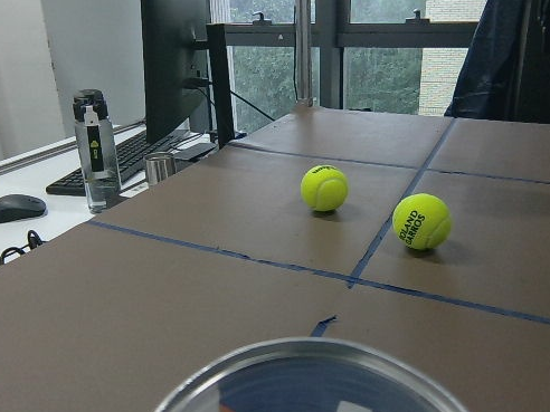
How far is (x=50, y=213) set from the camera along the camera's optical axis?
102.1cm

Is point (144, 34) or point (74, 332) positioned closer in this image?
point (74, 332)

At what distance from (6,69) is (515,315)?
2385 mm

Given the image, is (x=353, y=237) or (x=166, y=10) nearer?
(x=353, y=237)

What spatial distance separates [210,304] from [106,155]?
1.795ft

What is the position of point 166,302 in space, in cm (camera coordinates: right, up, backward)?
(-11.5, -10.2, -55.2)

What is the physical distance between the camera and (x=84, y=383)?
1.443 ft

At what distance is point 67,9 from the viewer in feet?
7.303

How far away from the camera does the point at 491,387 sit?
419mm

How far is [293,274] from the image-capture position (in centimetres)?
59.4

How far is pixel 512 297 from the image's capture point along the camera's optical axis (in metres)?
0.536

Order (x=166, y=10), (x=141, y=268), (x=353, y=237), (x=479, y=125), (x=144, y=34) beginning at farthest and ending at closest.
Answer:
(x=479, y=125) > (x=166, y=10) > (x=144, y=34) > (x=353, y=237) > (x=141, y=268)

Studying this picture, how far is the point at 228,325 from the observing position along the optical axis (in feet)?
1.668

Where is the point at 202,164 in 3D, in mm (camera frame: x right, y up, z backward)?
(-136, 78, -982)

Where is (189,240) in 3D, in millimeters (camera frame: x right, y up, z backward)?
(-113, -46, -686)

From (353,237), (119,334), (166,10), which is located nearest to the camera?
(119,334)

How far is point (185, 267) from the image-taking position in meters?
0.619

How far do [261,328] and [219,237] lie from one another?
211mm

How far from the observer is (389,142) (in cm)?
107.2

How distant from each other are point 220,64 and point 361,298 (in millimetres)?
794

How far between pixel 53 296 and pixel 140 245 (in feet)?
0.447

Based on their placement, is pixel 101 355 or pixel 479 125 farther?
pixel 479 125

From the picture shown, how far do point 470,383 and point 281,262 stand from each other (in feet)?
0.848
